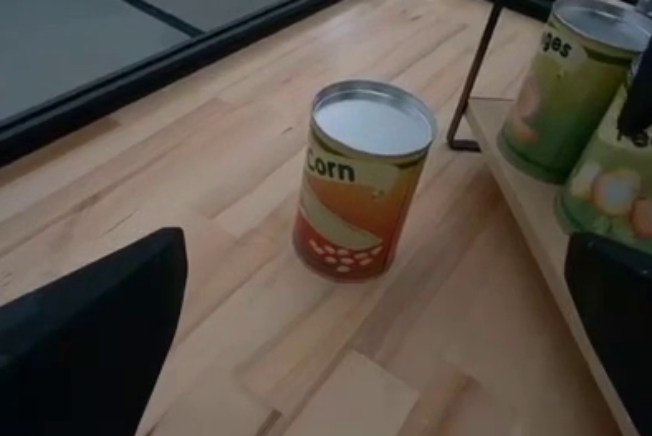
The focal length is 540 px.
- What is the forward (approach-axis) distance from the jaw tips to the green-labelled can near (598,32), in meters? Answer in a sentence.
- The fingertips would draw even with the green-labelled can near (598,32) after a forward move of 0.210 m.
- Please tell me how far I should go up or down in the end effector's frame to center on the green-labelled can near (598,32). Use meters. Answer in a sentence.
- In the wrist view, the vertical jog that puts the tool tip in line with the green-labelled can near (598,32) is 0.025 m up.
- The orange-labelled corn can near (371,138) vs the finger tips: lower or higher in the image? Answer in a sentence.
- The orange-labelled corn can near (371,138) is higher in the image.
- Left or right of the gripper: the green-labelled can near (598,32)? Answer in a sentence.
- Aligning the TCP with the green-labelled can near (598,32) requires a shift to the right.
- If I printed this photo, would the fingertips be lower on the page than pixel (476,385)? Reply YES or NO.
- NO.
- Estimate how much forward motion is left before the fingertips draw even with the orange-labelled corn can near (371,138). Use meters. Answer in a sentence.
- Looking down the gripper's axis, the fingertips are behind the orange-labelled corn can near (371,138) by 0.163 m.
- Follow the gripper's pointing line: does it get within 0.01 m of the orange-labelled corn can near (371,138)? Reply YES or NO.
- NO
